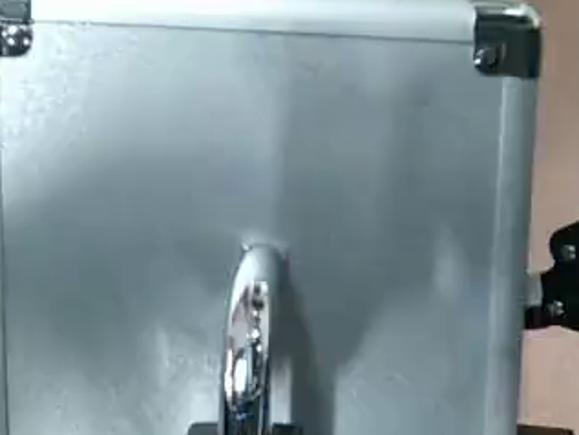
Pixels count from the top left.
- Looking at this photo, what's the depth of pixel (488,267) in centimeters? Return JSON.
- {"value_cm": 18.5}
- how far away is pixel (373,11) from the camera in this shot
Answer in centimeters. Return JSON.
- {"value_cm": 17.8}
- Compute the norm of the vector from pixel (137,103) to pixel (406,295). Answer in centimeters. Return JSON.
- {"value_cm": 8.4}
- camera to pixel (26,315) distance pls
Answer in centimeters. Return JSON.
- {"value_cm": 17.6}
